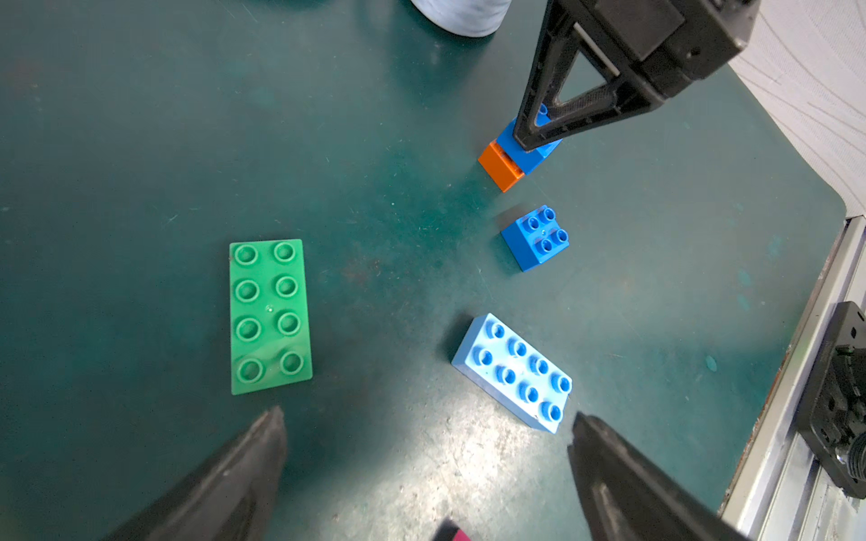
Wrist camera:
1. In a left-to-right mirrored copy of this picture, which half holds the green brick at (269, 315): left or right?
right
2. To crop this photo so the light blue brick at (513, 370) is cut out but the green brick at (269, 315) stays in, which side should be trimmed: left or right?
right
